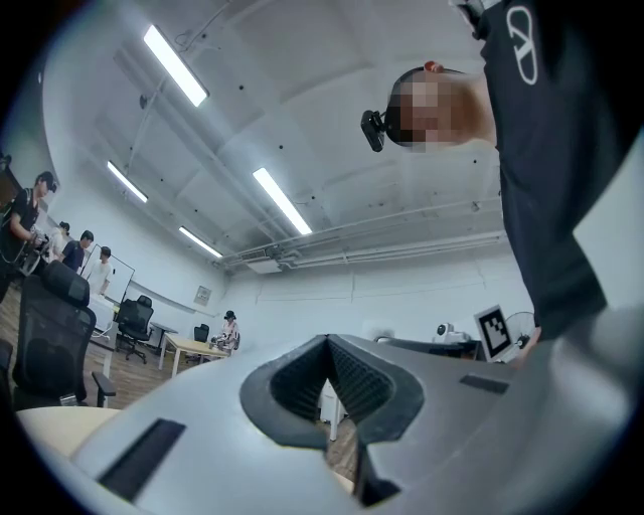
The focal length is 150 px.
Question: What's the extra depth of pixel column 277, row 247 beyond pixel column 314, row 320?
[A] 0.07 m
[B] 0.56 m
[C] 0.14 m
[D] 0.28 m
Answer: B

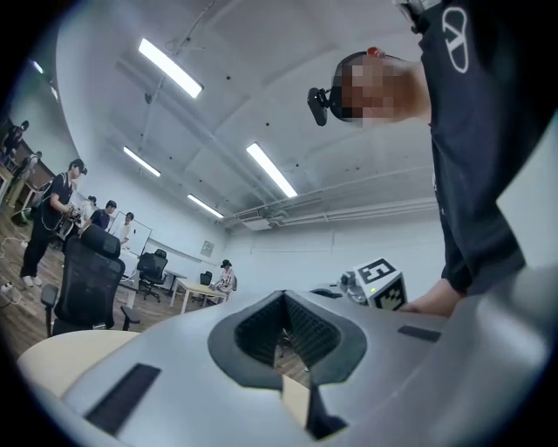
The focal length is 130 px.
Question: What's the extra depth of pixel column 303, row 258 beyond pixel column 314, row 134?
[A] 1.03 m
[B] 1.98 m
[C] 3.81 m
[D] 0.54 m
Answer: A

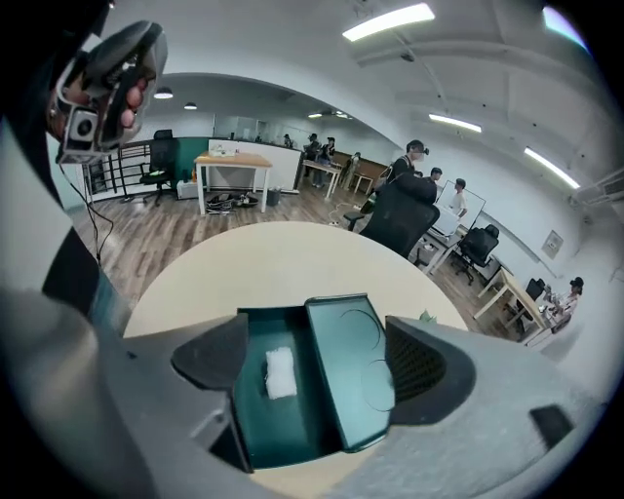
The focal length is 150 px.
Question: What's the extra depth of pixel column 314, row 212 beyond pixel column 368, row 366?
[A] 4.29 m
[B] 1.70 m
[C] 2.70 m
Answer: C

